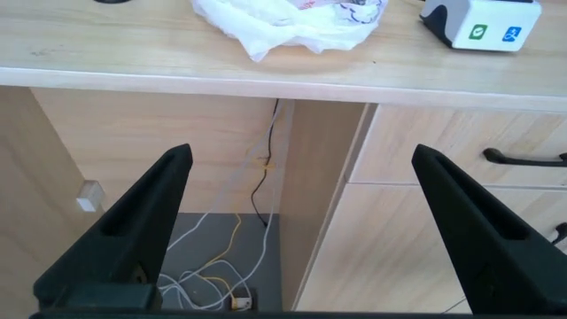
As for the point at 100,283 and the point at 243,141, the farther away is the point at 243,141.
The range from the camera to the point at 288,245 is 939 mm.
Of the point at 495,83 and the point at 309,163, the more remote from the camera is the point at 309,163.
